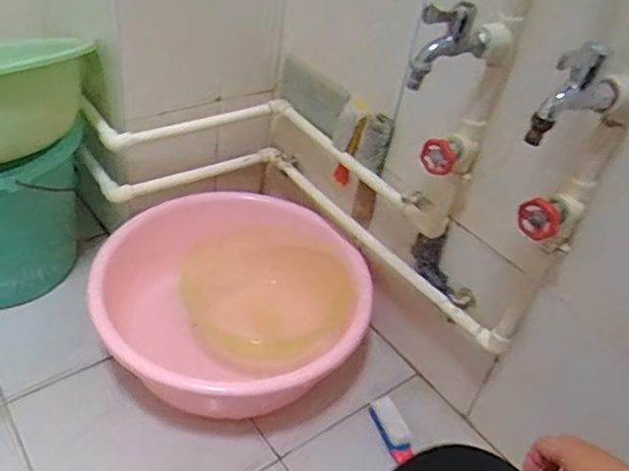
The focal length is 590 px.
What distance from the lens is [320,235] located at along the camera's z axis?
3.664ft

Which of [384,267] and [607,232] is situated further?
[384,267]

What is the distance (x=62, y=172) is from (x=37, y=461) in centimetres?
48.2

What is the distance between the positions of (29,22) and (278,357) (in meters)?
0.83

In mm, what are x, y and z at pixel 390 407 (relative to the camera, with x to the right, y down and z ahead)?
(127, 290, 1002)

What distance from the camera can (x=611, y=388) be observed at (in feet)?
2.70

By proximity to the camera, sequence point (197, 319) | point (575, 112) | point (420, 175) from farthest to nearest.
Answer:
point (197, 319)
point (420, 175)
point (575, 112)

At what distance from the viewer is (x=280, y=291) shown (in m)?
1.07

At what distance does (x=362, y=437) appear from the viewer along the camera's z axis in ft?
3.26

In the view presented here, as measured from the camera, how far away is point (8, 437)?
859 mm

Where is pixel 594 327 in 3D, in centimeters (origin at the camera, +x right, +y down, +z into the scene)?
(36.2, 11.8, 77.3)

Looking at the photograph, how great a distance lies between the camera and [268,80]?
118.2cm

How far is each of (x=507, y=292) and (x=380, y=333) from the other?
332 mm

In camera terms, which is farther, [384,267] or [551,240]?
[384,267]

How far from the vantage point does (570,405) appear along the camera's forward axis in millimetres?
889

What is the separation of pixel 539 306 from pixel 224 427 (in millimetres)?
505

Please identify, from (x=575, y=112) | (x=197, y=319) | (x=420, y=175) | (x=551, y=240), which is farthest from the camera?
(x=197, y=319)

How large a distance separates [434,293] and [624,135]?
0.40 metres

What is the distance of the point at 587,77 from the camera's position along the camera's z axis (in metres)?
0.55

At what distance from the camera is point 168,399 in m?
0.94

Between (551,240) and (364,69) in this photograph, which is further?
(364,69)

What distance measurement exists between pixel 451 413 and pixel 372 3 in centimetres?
71.6

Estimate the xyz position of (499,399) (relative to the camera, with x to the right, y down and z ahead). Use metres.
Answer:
(0.302, 0.268, 0.975)
